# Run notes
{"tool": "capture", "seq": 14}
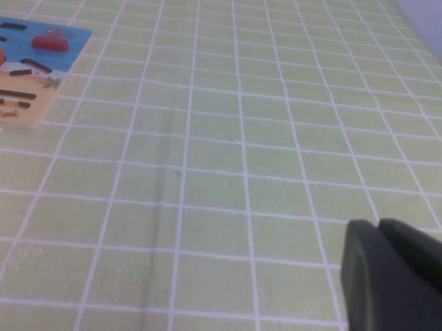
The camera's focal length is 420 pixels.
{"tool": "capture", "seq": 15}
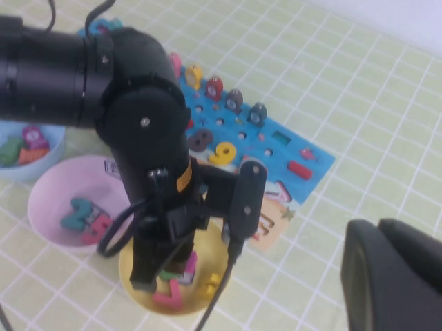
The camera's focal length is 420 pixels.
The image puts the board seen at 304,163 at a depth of 56.5 centimeters.
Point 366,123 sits 61.7 centimeters from the camera.
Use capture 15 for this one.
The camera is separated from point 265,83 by 64.9 centimeters.
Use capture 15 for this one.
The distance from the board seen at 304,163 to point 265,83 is 15.7 centimeters.
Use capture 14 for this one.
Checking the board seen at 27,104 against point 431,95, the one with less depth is the board seen at 27,104.
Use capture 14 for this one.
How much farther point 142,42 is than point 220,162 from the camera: 13.4 centimeters.
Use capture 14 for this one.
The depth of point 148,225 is 27.0 centimeters.
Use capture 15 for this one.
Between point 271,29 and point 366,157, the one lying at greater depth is point 271,29.
